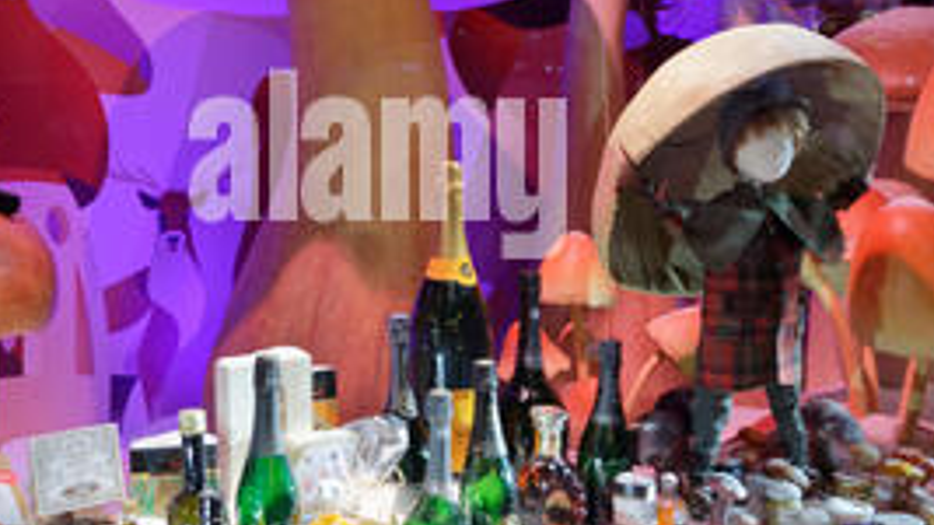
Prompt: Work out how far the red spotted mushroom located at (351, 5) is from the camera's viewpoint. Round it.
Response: Around 6ft.

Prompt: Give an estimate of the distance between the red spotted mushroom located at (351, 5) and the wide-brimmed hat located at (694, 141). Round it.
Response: Roughly 2ft.

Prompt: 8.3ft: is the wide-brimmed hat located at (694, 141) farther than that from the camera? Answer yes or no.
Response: no

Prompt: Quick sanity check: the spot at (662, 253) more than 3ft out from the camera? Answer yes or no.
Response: yes

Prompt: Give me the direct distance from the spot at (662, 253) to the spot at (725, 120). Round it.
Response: Around 1ft, point to point.

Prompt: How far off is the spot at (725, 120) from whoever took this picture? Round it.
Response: About 6ft from the camera.

